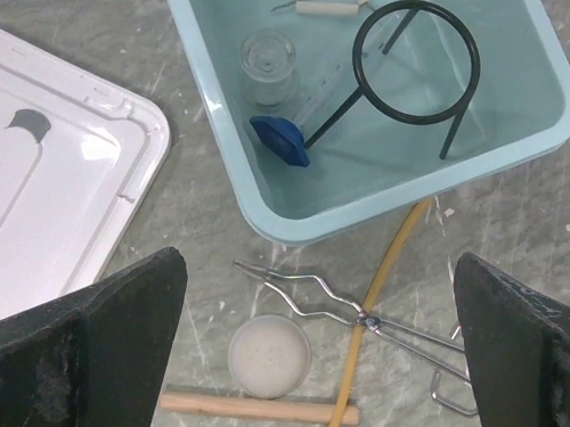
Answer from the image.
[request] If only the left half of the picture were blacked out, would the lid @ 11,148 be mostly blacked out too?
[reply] yes
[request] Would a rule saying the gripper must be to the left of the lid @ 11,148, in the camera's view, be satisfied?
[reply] no
